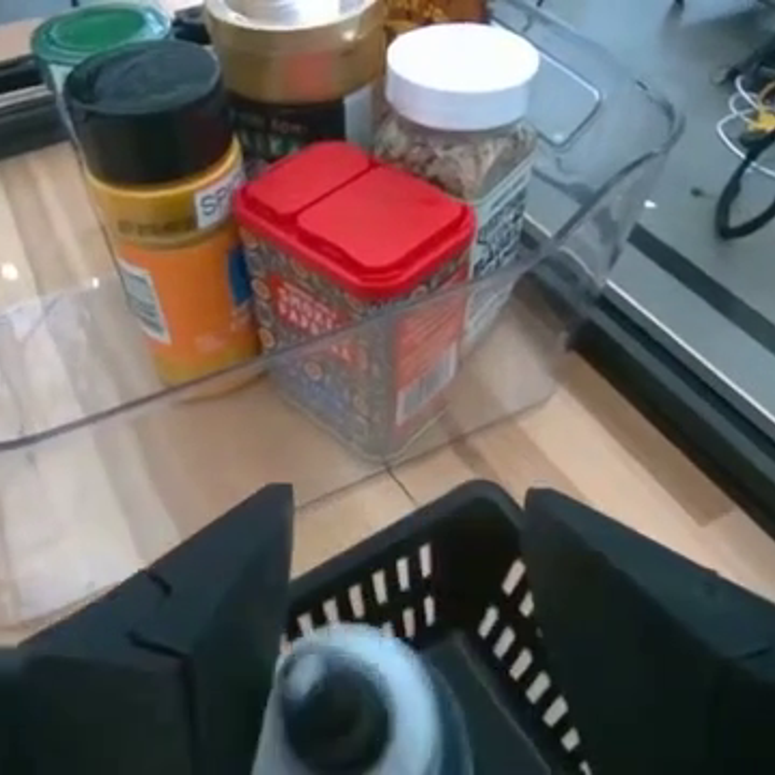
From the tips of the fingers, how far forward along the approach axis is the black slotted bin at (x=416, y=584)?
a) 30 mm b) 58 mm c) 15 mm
b) 58 mm
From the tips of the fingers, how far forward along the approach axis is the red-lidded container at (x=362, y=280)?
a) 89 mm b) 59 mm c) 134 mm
a) 89 mm
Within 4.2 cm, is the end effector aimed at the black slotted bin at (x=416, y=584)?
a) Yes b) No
b) No
